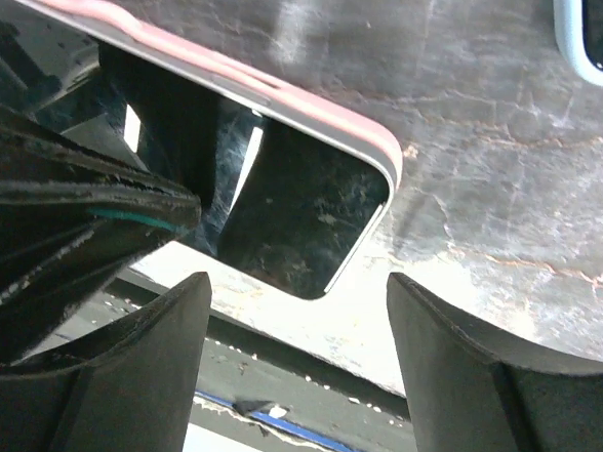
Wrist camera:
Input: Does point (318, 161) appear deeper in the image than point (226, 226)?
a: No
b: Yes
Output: a
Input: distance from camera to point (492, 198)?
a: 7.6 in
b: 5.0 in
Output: b
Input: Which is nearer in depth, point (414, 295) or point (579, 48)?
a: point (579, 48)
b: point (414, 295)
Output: a
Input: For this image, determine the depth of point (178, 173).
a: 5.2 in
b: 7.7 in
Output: a
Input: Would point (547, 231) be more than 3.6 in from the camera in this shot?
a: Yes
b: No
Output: a
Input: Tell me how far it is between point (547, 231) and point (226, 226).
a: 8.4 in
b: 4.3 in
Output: b
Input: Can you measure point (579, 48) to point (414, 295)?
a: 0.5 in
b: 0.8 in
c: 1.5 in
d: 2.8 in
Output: d
